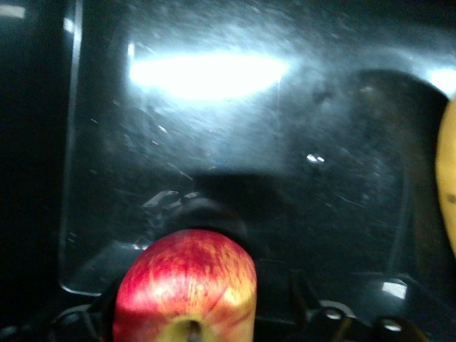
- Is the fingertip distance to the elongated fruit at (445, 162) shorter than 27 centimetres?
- Yes.
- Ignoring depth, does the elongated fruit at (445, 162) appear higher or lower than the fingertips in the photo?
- Higher.
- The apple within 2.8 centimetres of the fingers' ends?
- No.
